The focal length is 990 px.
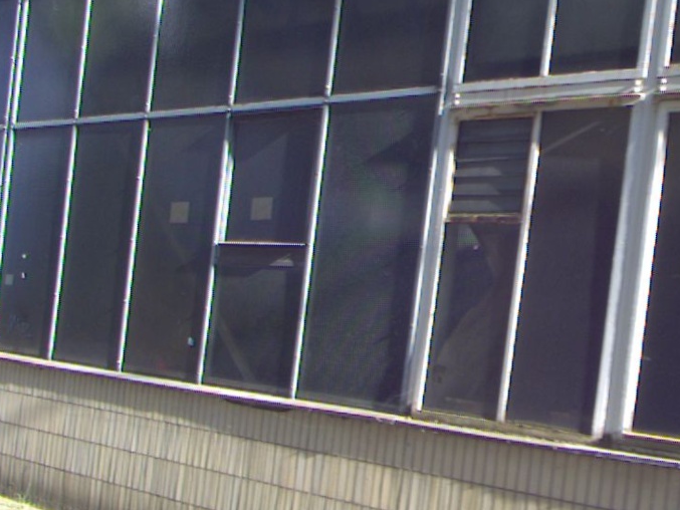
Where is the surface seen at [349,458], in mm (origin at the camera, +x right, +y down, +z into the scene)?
(54, 1197, 6082)

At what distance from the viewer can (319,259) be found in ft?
22.3

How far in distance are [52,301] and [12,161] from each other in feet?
5.04

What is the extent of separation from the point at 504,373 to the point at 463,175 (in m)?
1.40

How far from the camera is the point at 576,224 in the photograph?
728 centimetres

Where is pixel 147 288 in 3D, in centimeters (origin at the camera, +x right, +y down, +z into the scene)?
(-143, 27, 801)

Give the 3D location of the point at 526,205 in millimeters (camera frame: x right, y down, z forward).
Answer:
(1042, -272, 5541)

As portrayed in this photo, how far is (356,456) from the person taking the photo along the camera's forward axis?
19.8 ft

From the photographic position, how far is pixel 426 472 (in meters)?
5.63

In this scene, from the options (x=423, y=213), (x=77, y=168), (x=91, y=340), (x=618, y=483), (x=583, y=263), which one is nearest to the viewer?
(x=618, y=483)

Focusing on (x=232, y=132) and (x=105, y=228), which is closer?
(x=232, y=132)

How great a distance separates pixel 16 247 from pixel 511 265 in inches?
185

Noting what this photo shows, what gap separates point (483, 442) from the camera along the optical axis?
531cm

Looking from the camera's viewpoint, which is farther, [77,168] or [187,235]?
[77,168]

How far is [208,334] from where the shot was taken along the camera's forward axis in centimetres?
739

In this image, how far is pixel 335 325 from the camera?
652 cm

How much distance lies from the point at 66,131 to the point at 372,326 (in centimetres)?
396

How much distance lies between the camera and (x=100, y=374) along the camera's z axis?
8032 millimetres

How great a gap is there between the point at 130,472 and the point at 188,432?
0.70 m

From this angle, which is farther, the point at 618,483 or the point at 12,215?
the point at 12,215

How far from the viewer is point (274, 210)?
7.01 metres

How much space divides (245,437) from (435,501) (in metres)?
1.67

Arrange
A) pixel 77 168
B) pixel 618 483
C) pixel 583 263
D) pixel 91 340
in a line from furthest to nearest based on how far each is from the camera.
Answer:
pixel 77 168 > pixel 91 340 > pixel 583 263 > pixel 618 483
